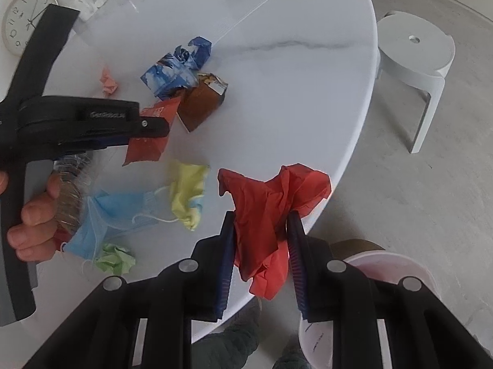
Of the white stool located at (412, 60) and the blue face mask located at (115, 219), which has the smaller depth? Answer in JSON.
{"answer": "blue face mask"}

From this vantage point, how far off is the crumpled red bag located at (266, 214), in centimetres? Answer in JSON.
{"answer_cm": 10.9}

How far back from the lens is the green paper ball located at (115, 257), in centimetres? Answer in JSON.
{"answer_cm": 21.3}

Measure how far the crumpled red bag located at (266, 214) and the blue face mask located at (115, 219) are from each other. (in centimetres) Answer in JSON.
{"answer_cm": 19.3}

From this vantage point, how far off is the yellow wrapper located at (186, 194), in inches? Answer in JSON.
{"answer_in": 8.5}

